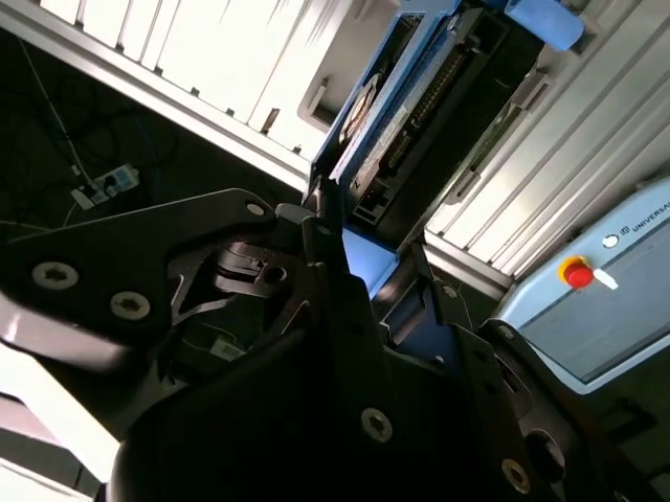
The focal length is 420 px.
Camera-to-spot at pixel (177, 63) range?
A) 41cm
B) 164cm
C) 82cm
D) 20cm
A
Next: the spot at pixel (101, 200) or the spot at pixel (400, 159), which is closer to the camera?
A) the spot at pixel (400, 159)
B) the spot at pixel (101, 200)
A
Where along the depth axis is the spot at pixel (604, 140), counting from the camera?
A) 44cm
B) 22cm
C) 11cm
D) 91cm
A
